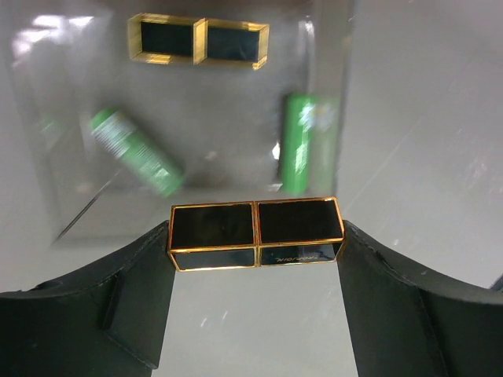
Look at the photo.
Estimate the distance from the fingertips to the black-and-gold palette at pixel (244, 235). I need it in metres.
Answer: Something like 0.020 m.
